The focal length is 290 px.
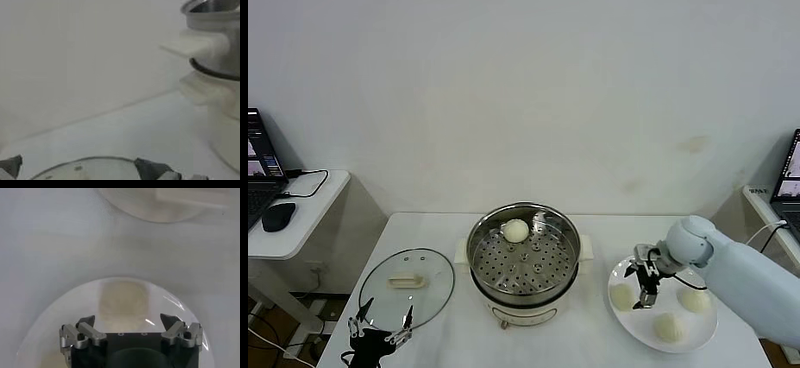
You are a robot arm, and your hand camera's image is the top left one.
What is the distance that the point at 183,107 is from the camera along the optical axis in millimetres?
627

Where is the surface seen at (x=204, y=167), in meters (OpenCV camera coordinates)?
(0.120, 0.113, 0.448)

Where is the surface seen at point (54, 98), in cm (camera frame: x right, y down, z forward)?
(-15.6, 2.1, 66.6)

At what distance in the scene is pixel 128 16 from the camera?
636 mm

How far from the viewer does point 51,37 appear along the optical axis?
620mm

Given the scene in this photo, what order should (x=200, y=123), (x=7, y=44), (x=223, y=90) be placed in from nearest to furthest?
(x=223, y=90) < (x=200, y=123) < (x=7, y=44)

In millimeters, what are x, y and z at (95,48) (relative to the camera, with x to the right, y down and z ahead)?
(-57, -92, 645)

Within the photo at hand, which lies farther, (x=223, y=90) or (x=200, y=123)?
(x=200, y=123)

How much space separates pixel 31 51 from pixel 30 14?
80 mm

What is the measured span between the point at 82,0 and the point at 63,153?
32.1cm

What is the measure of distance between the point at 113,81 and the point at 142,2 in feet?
0.59

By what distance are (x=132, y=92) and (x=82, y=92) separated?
0.386 ft

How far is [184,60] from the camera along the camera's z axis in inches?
27.19

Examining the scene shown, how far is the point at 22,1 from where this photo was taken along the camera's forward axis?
585mm

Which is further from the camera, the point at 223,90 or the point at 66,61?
the point at 66,61

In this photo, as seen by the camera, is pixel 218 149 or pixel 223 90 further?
pixel 218 149

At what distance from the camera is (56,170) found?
0.52m

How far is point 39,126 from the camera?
68.0 centimetres

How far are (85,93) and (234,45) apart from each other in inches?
16.25

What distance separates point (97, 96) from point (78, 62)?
9.2cm

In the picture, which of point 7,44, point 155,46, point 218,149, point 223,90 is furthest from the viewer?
point 155,46

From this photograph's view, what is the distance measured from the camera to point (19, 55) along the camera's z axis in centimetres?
61.9

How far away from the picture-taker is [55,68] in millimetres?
643
